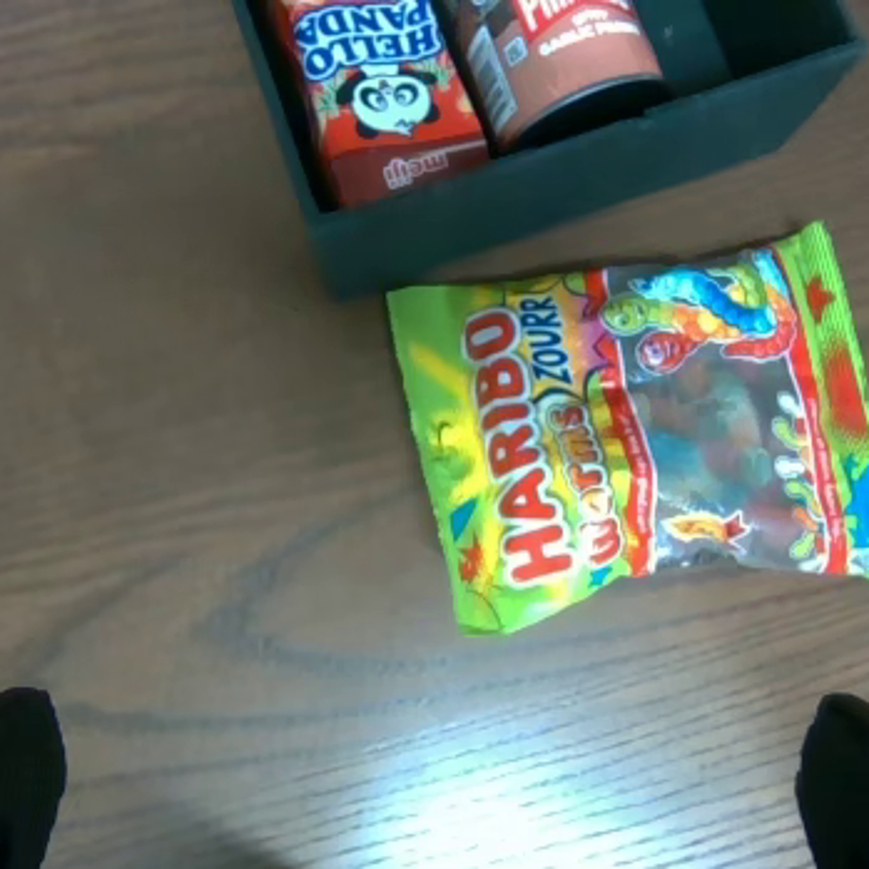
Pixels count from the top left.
Give the sideways, vertical and forward/back distances from the fingertips to the red snack packet @ <399, 133>. Give it in cm. To get to the red snack packet @ <399, 133>: 1.0 cm left, 4.6 cm up and 24.6 cm forward.
